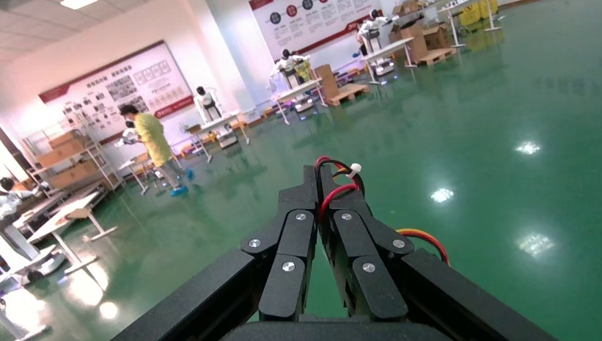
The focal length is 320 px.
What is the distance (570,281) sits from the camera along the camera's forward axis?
1590 mm

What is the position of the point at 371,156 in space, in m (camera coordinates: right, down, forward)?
(0.764, -0.151, 3.474)

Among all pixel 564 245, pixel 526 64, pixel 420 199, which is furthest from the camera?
pixel 526 64

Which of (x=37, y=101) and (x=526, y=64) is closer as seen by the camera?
(x=526, y=64)

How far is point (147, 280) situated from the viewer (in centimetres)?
330.6

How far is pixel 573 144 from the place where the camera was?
235.5 cm

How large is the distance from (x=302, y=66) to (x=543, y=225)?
5375 millimetres

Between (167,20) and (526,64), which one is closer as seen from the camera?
(526,64)

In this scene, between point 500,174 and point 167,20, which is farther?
point 167,20

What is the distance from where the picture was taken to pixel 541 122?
8.866 ft

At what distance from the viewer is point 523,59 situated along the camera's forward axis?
376.7 cm

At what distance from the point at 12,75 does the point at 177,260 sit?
6.03m

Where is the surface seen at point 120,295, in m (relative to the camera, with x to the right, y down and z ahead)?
(-1.857, 1.284, 3.238)

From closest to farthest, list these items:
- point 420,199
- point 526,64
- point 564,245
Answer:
point 564,245, point 420,199, point 526,64

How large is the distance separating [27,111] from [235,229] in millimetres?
6140

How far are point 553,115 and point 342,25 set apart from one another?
5.52 meters

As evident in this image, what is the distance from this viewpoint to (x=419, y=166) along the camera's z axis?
115.23 inches

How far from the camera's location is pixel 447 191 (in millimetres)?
2494

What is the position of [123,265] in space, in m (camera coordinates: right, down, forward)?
(-2.112, 1.135, 3.751)

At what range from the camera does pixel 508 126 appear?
2850mm

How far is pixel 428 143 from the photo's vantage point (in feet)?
10.45

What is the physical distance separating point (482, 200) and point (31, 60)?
8175 millimetres

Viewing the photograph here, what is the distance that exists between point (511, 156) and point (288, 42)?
5.80 m
